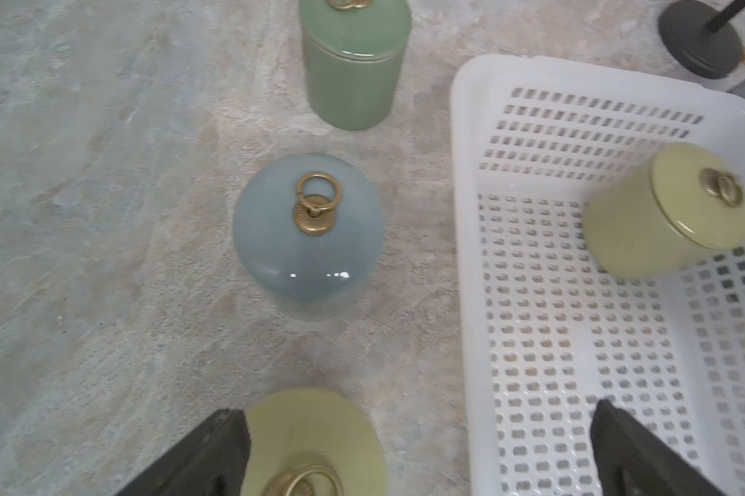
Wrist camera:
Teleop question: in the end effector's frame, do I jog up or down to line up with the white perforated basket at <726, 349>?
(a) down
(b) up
(a) down
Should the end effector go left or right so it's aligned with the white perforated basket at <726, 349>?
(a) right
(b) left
(a) right
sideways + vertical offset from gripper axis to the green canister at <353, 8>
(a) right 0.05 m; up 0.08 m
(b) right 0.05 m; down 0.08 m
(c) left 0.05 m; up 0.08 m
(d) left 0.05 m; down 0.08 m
(c) left 0.05 m; up 0.08 m
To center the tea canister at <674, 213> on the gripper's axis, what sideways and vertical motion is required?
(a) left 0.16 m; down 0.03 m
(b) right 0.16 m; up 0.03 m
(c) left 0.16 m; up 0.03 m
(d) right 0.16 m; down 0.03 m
(d) right 0.16 m; down 0.03 m
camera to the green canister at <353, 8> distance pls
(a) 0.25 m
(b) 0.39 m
(a) 0.25 m
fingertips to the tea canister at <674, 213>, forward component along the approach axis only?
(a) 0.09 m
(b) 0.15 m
(b) 0.15 m
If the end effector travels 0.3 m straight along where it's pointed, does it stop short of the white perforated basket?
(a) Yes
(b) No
(b) No
